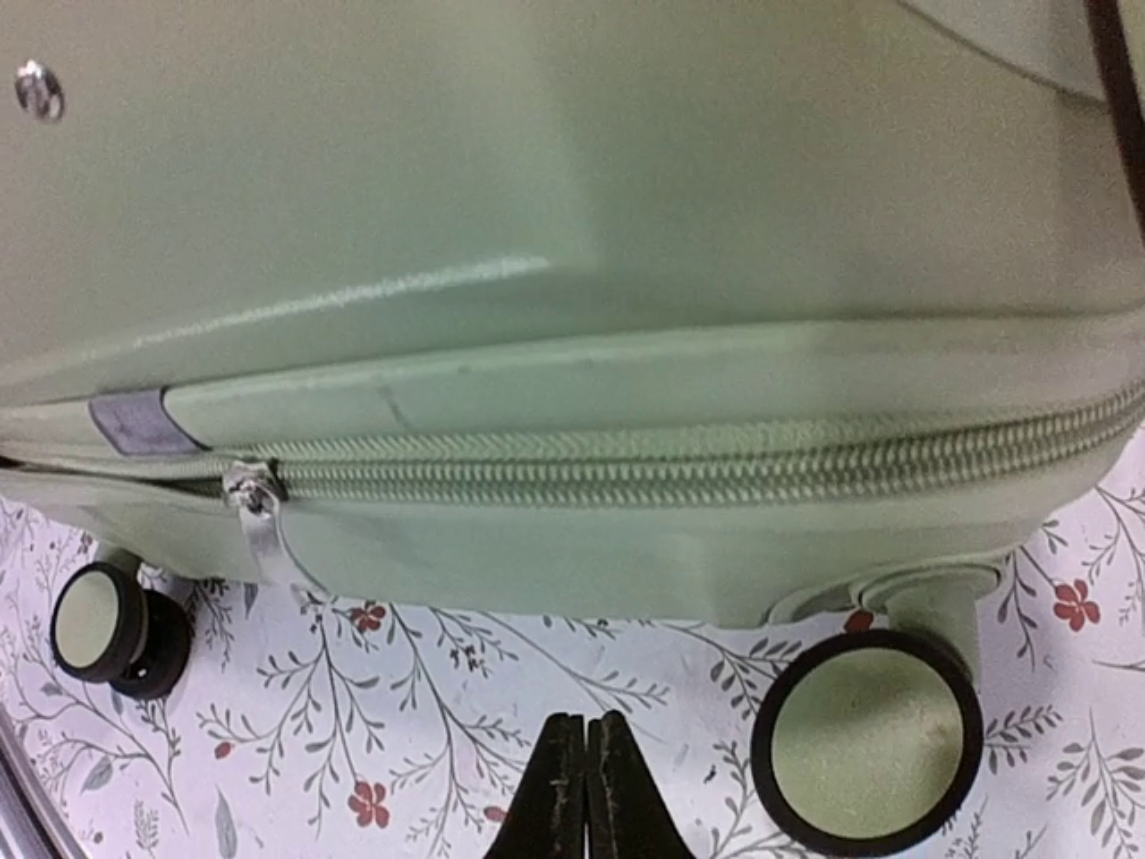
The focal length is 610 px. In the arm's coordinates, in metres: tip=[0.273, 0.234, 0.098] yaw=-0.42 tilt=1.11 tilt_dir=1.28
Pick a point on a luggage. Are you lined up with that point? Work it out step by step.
Luggage: at (729, 314)
Spot straight below the gripper: (665, 774)
Offset right in the image ≈ 0.034 m
Offset up in the image ≈ 0.037 m
Image right, in the arm's axes = (cos(yaw), sin(yaw)) = (cos(-0.42), sin(-0.42)) = (0.913, -0.408)
Image up, in the arm's axes = (-sin(yaw), cos(yaw)) = (0.408, 0.913)
Move = offset right * image right + offset up * image up = 0.034 * (0.913, -0.408) + 0.037 * (0.408, 0.913) = (0.046, 0.020) m
Target = tip + move = (0.273, 0.234) + (0.046, 0.020) = (0.319, 0.254) m
Length of the move = sqrt(0.046^2 + 0.020^2) = 0.050 m
Lined up (within 0.02 m)? 0.050 >= 0.02, so no
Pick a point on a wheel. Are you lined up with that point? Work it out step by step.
Wheel: at (868, 729)
Spot straight below the gripper: (665, 774)
Offset right in the image ≈ 0.054 m
Offset up in the image ≈ 0.000 m
Image right, in the arm's axes = (cos(yaw), sin(yaw)) = (cos(-0.42), sin(-0.42)) = (0.913, -0.408)
Image up, in the arm's axes = (-sin(yaw), cos(yaw)) = (0.408, 0.913)
Move = offset right * image right + offset up * image up = 0.054 * (0.913, -0.408) + 0.000 * (0.408, 0.913) = (0.049, -0.022) m
Target = tip + move = (0.273, 0.234) + (0.049, -0.022) = (0.322, 0.212) m
Length of the move = sqrt(0.049^2 + (-0.022)^2) = 0.054 m
Lined up (within 0.02 m)? 0.054 >= 0.02, so no
